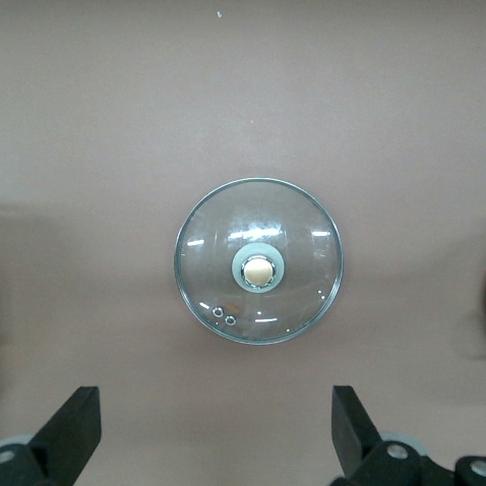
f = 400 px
- Robot, how far forward along the gripper's pointing direction is the lid seen at column 257, row 261 from your fingertips? In inches, please. Leave out the unit.
= 15.1
- Can you confirm the jaws are lined up with the lid seen at column 257, row 261 to within 0.5 in?
= No
